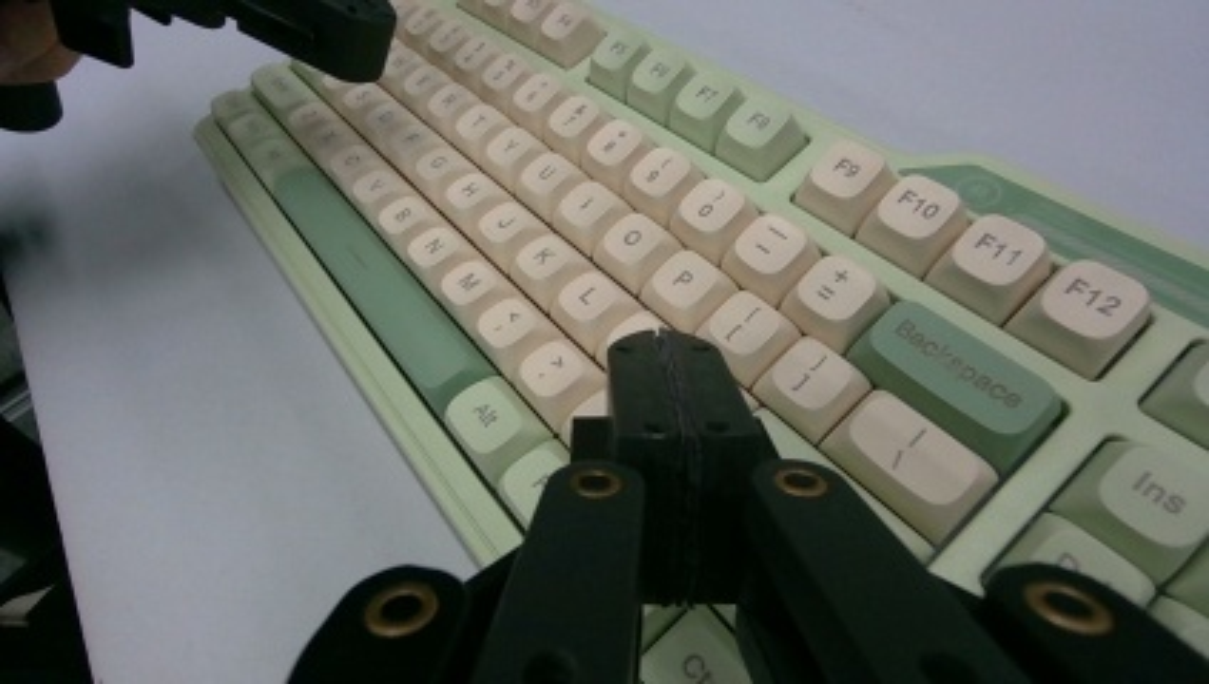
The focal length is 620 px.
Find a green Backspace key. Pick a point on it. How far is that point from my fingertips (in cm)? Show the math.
Where the fingertips would meet: at (651, 389), depth ≈ 11.2 cm
Green Backspace key: at (959, 374), depth ≈ 11.8 cm
Ahead = object depth - fingertip depth = 11.8 - 11.2 = 0.6 cm
Right of the fingertips ≈ 6.0 cm
Down from the fingertips ≈ -0.2 cm
Distance = √(ahead² + right² + down²) = √(0.6² + 6.0² + (-0.2)²) = 6.0 cm
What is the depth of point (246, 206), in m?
0.21
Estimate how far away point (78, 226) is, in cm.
26.5
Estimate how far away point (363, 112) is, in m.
0.22
